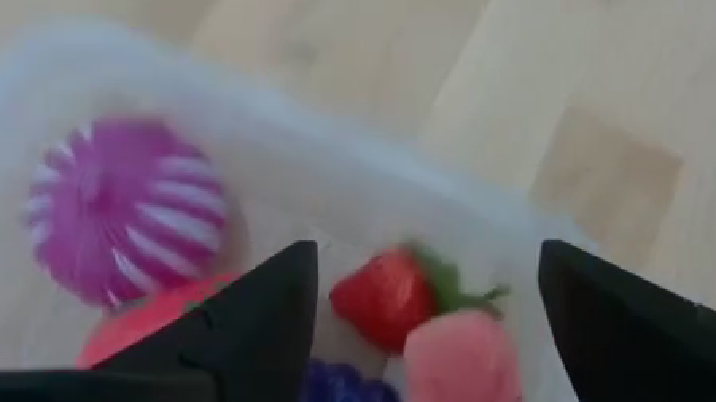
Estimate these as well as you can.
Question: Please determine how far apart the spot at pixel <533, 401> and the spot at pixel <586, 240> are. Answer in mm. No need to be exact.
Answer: Taking depth into account, the spot at pixel <533, 401> and the spot at pixel <586, 240> are 58mm apart.

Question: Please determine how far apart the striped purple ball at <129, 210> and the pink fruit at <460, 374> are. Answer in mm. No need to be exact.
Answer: Taking depth into account, the striped purple ball at <129, 210> and the pink fruit at <460, 374> are 94mm apart.

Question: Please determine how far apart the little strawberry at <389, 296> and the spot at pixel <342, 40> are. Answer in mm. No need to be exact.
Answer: Taking depth into account, the little strawberry at <389, 296> and the spot at pixel <342, 40> are 105mm apart.

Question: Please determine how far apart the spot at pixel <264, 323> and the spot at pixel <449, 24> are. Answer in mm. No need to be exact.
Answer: Taking depth into account, the spot at pixel <264, 323> and the spot at pixel <449, 24> are 163mm apart.

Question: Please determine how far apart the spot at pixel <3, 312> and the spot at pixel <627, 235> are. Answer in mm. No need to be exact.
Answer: Taking depth into account, the spot at pixel <3, 312> and the spot at pixel <627, 235> are 212mm apart.

